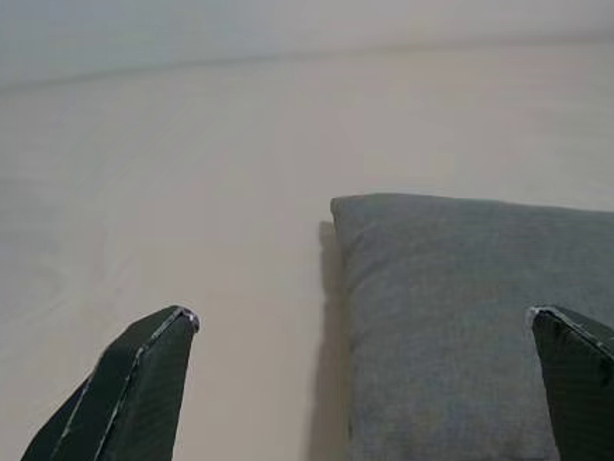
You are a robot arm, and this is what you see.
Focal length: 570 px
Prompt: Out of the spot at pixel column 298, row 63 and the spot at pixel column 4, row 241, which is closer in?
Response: the spot at pixel column 4, row 241

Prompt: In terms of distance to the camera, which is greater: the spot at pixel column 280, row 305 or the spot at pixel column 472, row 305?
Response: the spot at pixel column 280, row 305

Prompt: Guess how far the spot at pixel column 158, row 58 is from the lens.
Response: 34.4 inches

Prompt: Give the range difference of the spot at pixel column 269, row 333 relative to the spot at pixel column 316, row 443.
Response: 3.2 inches

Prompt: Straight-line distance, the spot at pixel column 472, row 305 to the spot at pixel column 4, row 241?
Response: 18.8 inches

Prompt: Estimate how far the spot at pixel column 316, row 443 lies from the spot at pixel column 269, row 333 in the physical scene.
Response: 4.2 inches

